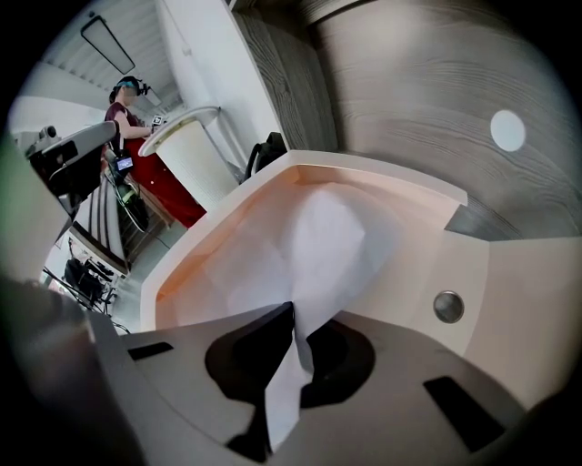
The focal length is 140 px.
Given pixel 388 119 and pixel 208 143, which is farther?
pixel 208 143

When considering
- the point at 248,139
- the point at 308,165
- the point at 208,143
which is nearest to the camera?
the point at 308,165

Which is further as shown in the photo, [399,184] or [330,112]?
[330,112]

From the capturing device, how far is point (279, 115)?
0.643 feet

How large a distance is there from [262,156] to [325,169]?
30.7 cm

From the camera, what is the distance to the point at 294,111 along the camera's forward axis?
0.20 meters

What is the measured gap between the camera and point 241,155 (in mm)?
1124

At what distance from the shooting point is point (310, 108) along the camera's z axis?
21.1 centimetres

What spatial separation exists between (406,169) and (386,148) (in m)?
0.15

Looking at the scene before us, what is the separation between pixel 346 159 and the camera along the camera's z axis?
138 millimetres

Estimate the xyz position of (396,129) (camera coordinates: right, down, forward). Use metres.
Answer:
(0.173, -0.175, 0.164)

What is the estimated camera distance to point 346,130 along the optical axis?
0.25 m

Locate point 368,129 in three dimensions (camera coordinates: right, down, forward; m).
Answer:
(0.144, -0.201, 0.207)

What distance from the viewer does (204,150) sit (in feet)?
1.96

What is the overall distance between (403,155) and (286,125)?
0.712 ft

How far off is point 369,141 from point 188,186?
2.851 feet

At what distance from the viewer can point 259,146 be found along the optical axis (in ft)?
1.44
